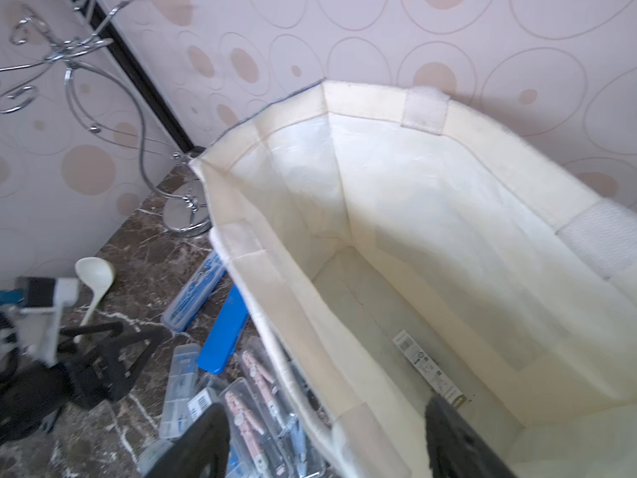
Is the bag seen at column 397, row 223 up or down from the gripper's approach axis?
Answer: Go down.
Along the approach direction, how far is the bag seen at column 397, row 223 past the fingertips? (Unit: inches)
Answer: It's 10.8 inches.
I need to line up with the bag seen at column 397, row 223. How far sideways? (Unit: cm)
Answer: Something like 8.7 centimeters to the right.
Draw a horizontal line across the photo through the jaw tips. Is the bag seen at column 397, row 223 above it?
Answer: Yes.
